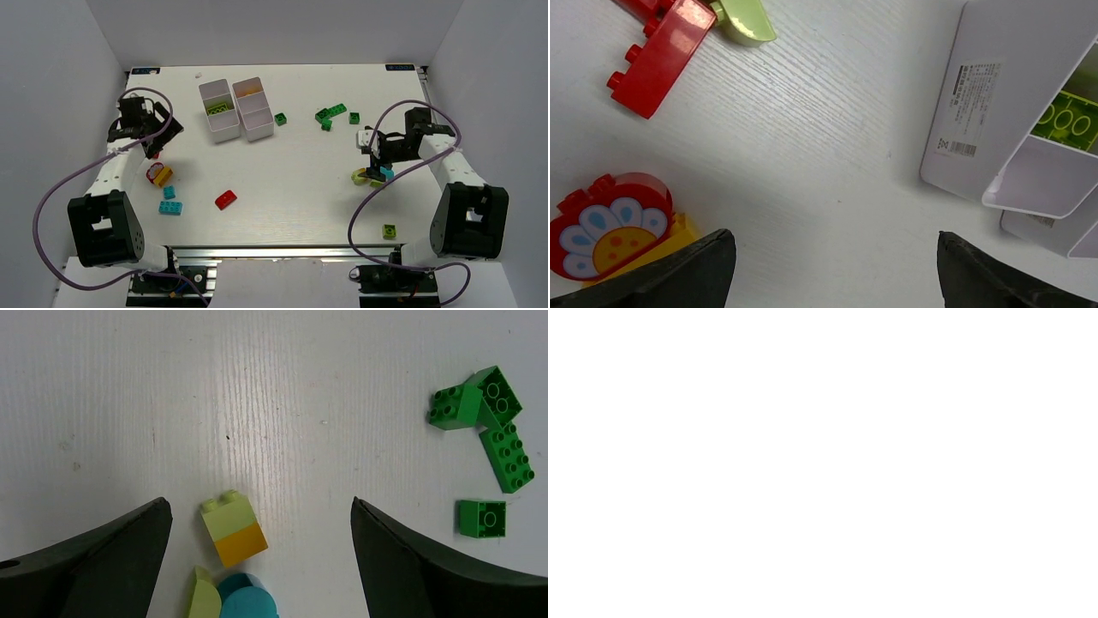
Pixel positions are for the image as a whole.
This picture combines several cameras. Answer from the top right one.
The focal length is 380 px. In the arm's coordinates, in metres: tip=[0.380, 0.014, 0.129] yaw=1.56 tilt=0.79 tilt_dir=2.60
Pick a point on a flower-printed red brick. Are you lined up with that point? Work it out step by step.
Flower-printed red brick: at (607, 232)
Spot straight below the gripper: (762, 186)
Error right in the picture ≈ -0.088 m
Error up in the picture ≈ -0.011 m
Picture right, in the arm's axes = (cos(yaw), sin(yaw)) = (cos(1.56), sin(1.56)) = (0.011, 1.000)
Picture up, in the arm's axes = (-sin(yaw), cos(yaw)) = (-1.000, 0.011)
Move = error right × picture right + error up × picture up = -0.088 × (0.011, 1.000) + (-0.011) × (-1.000, 0.011) = (0.010, -0.088) m
New position = tip + move = (0.380, 0.014) + (0.010, -0.088) = (0.390, -0.074) m
Length of the move = √(0.010² + (-0.088)²) = 0.089 m
Lined up (within 0.02 m)? 0.089 ≥ 0.02, so no
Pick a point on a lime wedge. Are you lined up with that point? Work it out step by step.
Lime wedge: at (736, 2)
Spot straight below the gripper: (762, 186)
Error right in the picture ≈ -0.017 m
Error up in the picture ≈ 0.104 m
Picture right, in the arm's axes = (cos(yaw), sin(yaw)) = (cos(1.56), sin(1.56)) = (0.011, 1.000)
Picture up, in the arm's axes = (-sin(yaw), cos(yaw)) = (-1.000, 0.011)
Move = error right × picture right + error up × picture up = -0.017 × (0.011, 1.000) + 0.104 × (-1.000, 0.011) = (-0.104, -0.016) m
New position = tip + move = (0.380, 0.014) + (-0.104, -0.016) = (0.276, -0.002) m
Length of the move = √((-0.104)² + (-0.016)²) = 0.105 m
Lined up (within 0.02 m)? 0.105 ≥ 0.02, so no
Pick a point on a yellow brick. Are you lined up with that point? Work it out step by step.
Yellow brick: at (673, 237)
Spot straight below the gripper: (762, 186)
Error right in the picture ≈ -0.057 m
Error up in the picture ≈ -0.019 m
Picture right, in the arm's axes = (cos(yaw), sin(yaw)) = (cos(1.56), sin(1.56)) = (0.011, 1.000)
Picture up, in the arm's axes = (-sin(yaw), cos(yaw)) = (-1.000, 0.011)
Move = error right × picture right + error up × picture up = -0.057 × (0.011, 1.000) + (-0.019) × (-1.000, 0.011) = (0.018, -0.057) m
New position = tip + move = (0.380, 0.014) + (0.018, -0.057) = (0.398, -0.043) m
Length of the move = √(0.018² + (-0.057)²) = 0.060 m
Lined up (within 0.02 m)? 0.060 ≥ 0.02, so no
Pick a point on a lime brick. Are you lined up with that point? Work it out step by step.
Lime brick: at (1072, 122)
Spot straight below the gripper: (762, 186)
Error right in the picture ≈ 0.181 m
Error up in the picture ≈ 0.044 m
Picture right, in the arm's axes = (cos(yaw), sin(yaw)) = (cos(1.56), sin(1.56)) = (0.011, 1.000)
Picture up, in the arm's axes = (-sin(yaw), cos(yaw)) = (-1.000, 0.011)
Move = error right × picture right + error up × picture up = 0.181 × (0.011, 1.000) + 0.044 × (-1.000, 0.011) = (-0.042, 0.181) m
New position = tip + move = (0.380, 0.014) + (-0.042, 0.181) = (0.338, 0.195) m
Length of the move = √((-0.042)² + 0.181²) = 0.186 m
Lined up (within 0.02 m)? 0.186 ≥ 0.02, so no
